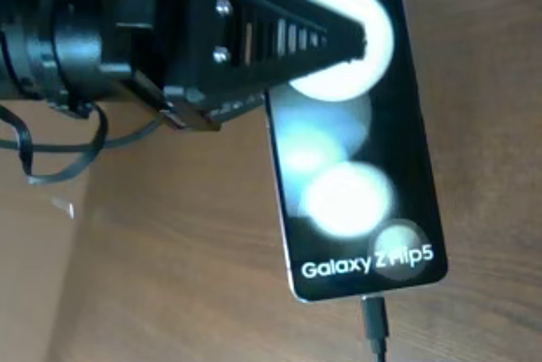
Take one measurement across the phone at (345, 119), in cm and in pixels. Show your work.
Physical size ≈ 7.0 cm
Edges: (269, 132), (420, 107)
Size in the image = √((420 - 269)² + (132 - 107)²) = 153 px
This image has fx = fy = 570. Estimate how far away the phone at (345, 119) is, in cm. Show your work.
Distance from the camera = focal length · physical size / size in the image = 570 · 7.0 / 153 = 26.1 cm
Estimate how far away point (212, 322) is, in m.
0.512
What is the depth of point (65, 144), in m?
0.884
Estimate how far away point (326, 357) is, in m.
0.387
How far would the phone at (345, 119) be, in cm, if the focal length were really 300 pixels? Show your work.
Distance from the camera = focal length · physical size / size in the image = 300 · 7.0 / 153 = 13.7 cm
